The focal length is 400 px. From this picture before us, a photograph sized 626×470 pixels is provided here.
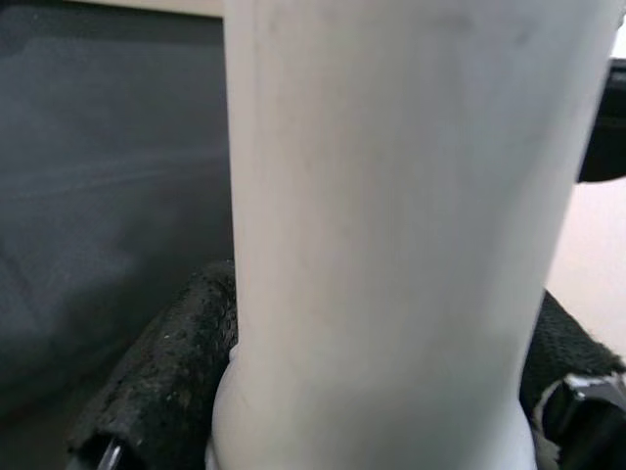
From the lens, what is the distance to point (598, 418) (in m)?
0.057

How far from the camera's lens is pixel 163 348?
6.1 centimetres

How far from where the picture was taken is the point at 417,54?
0.152 ft

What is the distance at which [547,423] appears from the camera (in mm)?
61

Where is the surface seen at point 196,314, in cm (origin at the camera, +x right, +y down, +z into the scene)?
(-2.0, 1.3, 6.8)

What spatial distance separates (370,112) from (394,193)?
1.1 cm

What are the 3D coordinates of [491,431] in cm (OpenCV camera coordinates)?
(2.7, 3.0, 6.1)

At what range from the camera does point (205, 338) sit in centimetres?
6.6

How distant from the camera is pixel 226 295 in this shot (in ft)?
0.247

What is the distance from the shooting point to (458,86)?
1.88 inches

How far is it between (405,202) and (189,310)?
0.041 m

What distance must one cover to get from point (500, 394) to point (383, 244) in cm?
3.1

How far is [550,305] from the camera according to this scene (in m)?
0.067

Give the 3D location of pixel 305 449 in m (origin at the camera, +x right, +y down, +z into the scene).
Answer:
(-0.001, 0.031, 0.057)

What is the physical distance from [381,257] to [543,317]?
0.033 m

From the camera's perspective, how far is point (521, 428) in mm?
64
